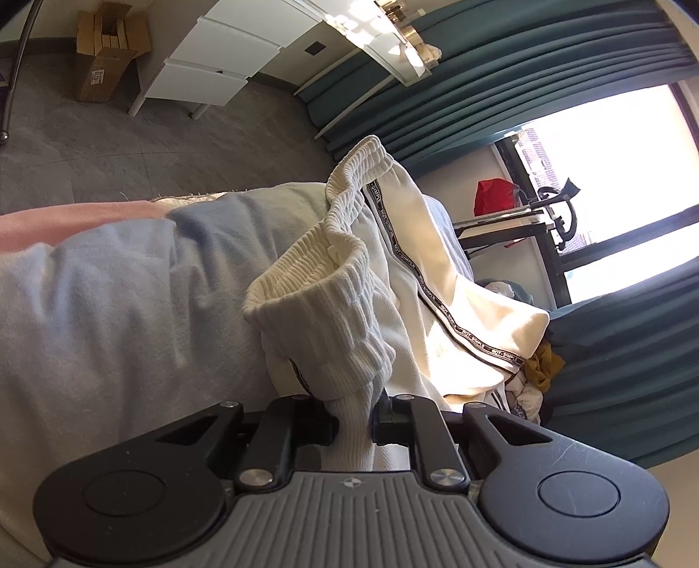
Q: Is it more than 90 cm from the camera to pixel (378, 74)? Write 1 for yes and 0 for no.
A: 1
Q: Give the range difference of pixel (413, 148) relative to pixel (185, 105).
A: 60 cm behind.
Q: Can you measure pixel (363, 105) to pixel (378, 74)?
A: Just about 21 cm.
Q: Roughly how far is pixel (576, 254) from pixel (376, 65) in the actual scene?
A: It's about 158 cm.
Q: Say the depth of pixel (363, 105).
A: Around 160 cm.
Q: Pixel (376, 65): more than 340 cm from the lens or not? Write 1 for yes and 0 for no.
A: 0
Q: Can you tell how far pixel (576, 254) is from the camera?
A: 155 cm from the camera.
